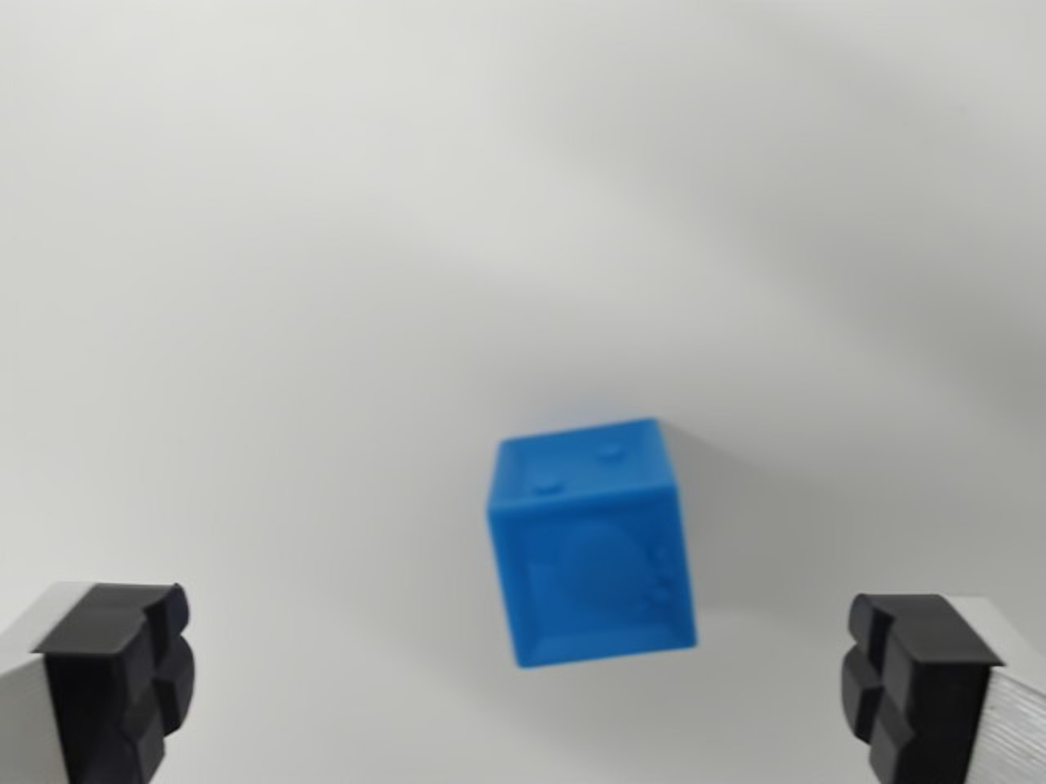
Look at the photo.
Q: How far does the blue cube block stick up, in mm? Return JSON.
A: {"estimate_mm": 52}
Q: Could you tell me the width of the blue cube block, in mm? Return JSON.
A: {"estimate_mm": 52}
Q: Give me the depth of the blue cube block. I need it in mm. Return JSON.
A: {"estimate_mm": 233}
